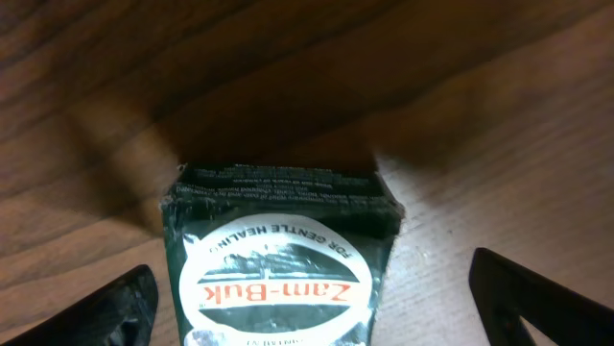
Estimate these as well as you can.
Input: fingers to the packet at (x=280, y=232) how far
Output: Estimated at 2.5 cm.
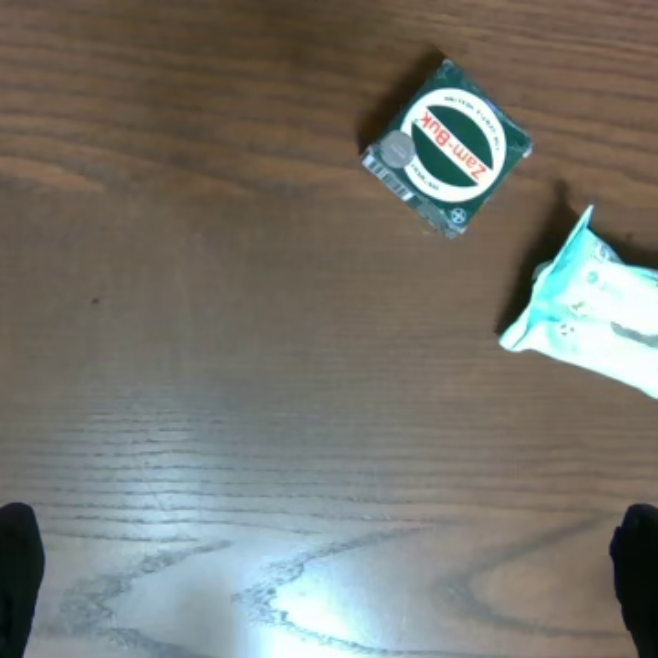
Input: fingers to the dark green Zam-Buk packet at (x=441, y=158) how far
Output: Estimated at 24.2 cm.
